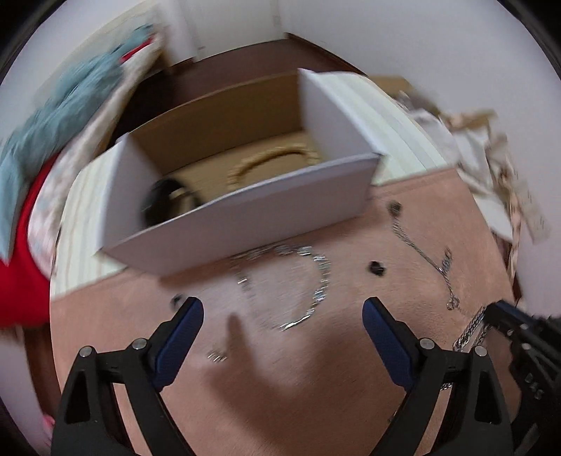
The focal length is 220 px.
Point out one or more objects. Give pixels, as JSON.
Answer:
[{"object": "bracelet", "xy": [298, 281]}]

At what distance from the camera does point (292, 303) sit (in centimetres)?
15.0

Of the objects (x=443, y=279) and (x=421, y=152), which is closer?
(x=443, y=279)

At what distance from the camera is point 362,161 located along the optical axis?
107mm

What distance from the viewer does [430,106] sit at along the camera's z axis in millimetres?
582

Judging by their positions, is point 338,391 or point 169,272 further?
point 169,272

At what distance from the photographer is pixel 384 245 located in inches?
6.25

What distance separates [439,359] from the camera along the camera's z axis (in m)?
0.053

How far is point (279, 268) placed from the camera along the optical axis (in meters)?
0.161

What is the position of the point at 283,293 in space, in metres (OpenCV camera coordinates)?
(0.001, 0.040, 0.153)

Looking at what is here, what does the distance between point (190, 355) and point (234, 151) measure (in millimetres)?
198

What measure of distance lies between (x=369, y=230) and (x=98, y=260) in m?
0.287

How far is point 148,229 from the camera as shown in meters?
0.102

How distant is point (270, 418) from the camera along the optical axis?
0.380 feet

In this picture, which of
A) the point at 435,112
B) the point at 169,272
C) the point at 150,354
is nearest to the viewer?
the point at 150,354

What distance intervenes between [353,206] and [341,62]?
1.471m

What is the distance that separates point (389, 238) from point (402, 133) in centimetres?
14.7

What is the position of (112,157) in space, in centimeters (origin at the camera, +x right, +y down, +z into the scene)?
(-28.2, -13.4, 25.5)
